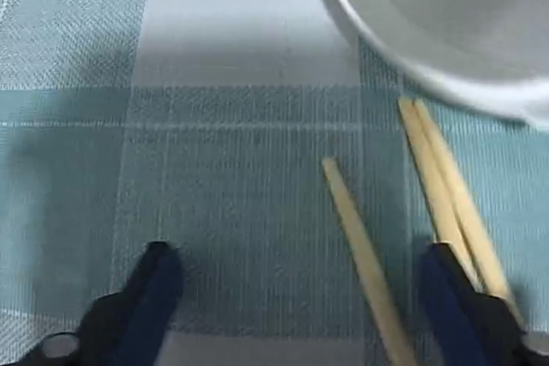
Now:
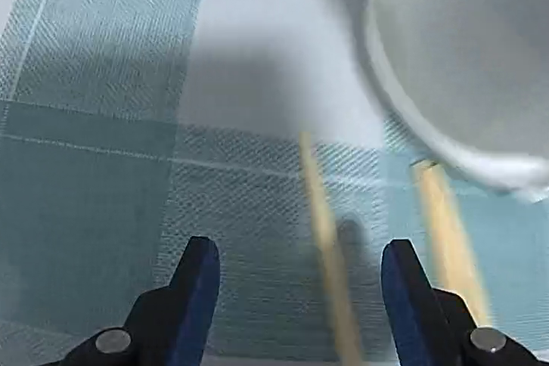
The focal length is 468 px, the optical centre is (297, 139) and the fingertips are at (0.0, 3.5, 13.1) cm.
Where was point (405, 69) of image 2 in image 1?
out of view
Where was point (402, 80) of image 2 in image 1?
[364, 5]
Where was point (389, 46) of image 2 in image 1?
out of view
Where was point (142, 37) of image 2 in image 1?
[98, 8]
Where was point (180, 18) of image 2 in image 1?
out of view
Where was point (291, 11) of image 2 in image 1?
out of view
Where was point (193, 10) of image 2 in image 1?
out of view
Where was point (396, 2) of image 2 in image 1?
out of view
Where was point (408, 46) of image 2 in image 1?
out of view
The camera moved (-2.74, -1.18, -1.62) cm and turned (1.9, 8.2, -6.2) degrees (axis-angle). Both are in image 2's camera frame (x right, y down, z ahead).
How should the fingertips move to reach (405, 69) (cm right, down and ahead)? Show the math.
Same point in image 1: out of view, so can't triangulate
Depth by eye ≈ 14.2 cm
Right of the camera = (x - centre x) · depth / focal length = (405 - 297) · 14.2 / 468 = 3.3 cm
Down from the camera = (y - centre y) · depth / focal length = (69 - 139) · 14.2 / 468 = -2.1 cm
From the fingertips = (right, down, depth) - fingertips = (3.3, -2.1, 14.2) - (0.0, 3.5, 13.1) = (3.3, -5.6, 1.1) cm
Between the fingers? no
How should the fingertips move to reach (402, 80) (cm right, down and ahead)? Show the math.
Same point in image 1: (364, 5)
Lens distortion: small
With the camera's turn undone = (364, 5) rotated by (-1.9, -8.2, 6.2) degrees = (309, 27)
Disparity in x = 309 - 402 = -93 px
Pixels from centre = 309 - 297 = 12 px
Depth = (focal length · move right - pixels from centre · move ahead) / disparity = (468 · (-2.74) - 12 · (-1.62)) / (-93) = (-1282.32 - (-19.44)) / (-93) = -1262.88 / (-93) = 13.6 cm
Right of the camera = (x - centre x) · depth / focal length = (402 - 297) · 13.6 / 468 = 3.1 cm
Down from the camera = (y - centre y) · depth / focal length = (80 - 139) · 13.6 / 468 = -1.7 cm
From the fingertips = (right, down, depth) - fingertips = (3.1, -1.7, 13.6) - (0.0, 3.5, 13.1) = (3.1, -5.2, 0.5) cm
Between the fingers? no
